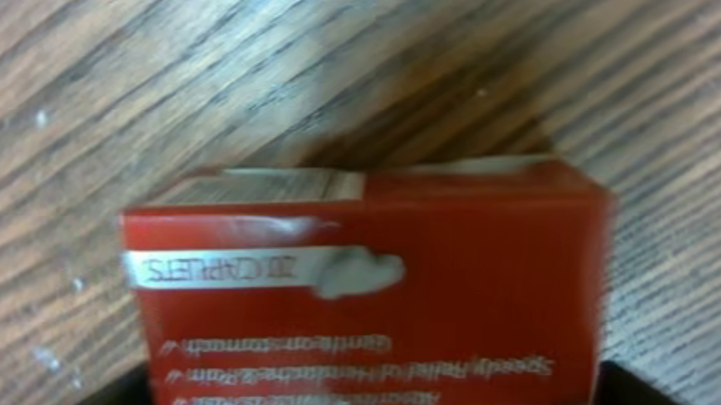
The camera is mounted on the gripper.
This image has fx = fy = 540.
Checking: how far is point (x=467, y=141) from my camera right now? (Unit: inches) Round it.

4 in

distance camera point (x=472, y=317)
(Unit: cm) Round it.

7 cm

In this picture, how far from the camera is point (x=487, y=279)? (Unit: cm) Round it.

7 cm

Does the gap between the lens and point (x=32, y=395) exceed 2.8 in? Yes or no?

yes

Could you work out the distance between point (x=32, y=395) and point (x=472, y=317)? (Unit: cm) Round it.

11 cm

